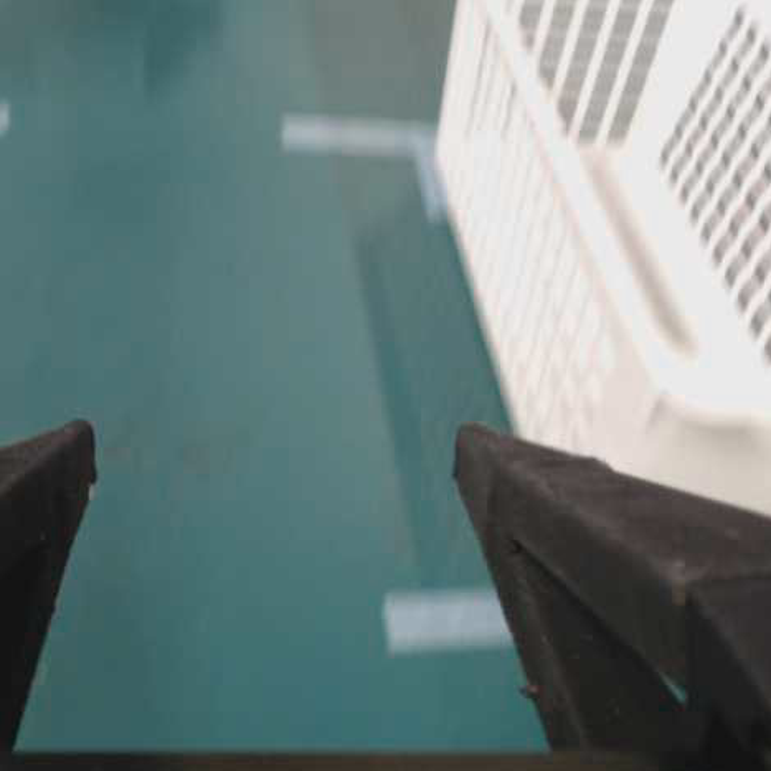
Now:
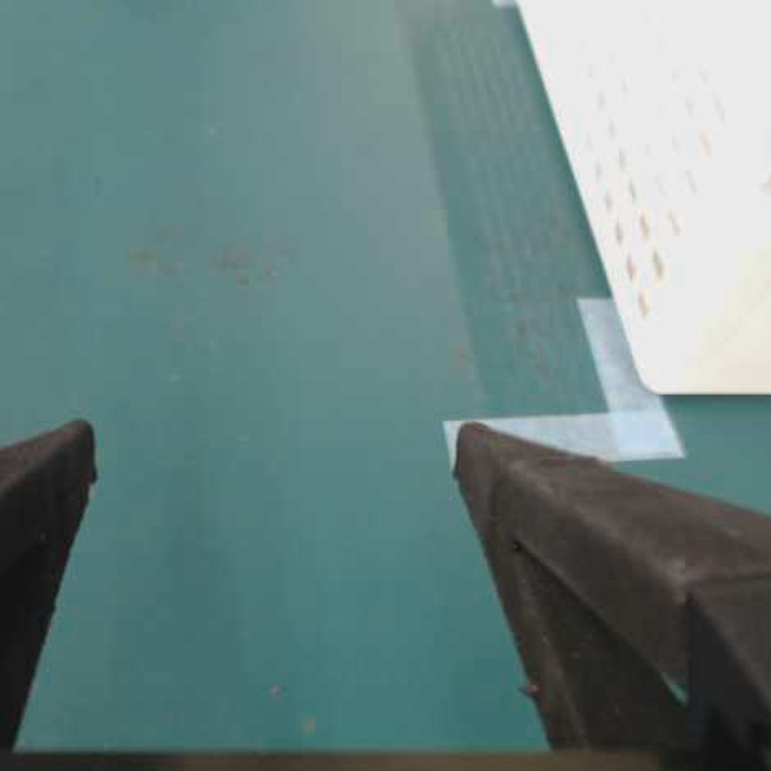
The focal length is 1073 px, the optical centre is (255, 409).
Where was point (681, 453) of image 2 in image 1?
hidden
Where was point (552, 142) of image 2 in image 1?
[478, 330]
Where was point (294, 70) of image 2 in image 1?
[249, 263]
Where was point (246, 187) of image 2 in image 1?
[206, 375]
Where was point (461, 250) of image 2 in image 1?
[397, 433]
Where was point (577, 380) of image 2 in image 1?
hidden
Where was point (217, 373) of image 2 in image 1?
[179, 554]
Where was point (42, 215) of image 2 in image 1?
[22, 405]
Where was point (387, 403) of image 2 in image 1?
[331, 580]
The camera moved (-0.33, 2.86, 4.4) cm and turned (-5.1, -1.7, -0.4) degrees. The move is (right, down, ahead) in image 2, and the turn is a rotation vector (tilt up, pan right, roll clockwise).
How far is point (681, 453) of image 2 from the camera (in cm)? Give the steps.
In image 1: hidden, so can't triangulate
Depth by eye ≈ 33.1 cm
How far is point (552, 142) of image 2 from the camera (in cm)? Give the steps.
In image 1: (478, 330)
Lens distortion: small
With the camera's turn undone = (478, 330) rotated by (5.1, 1.7, 0.4) degrees = (515, 234)
Shift in y = 234 - 142 = 92 px
Pixels from centre = 234 - 409 = -175 px
Depth = (focal length · move down - pixels from centre · move ahead) / shift = (1073 · 2.86 - (-175) · 4.4) / 92 = (3068.78 - (-770)) / 92 = 3838.78 / 92 = 41.7 cm
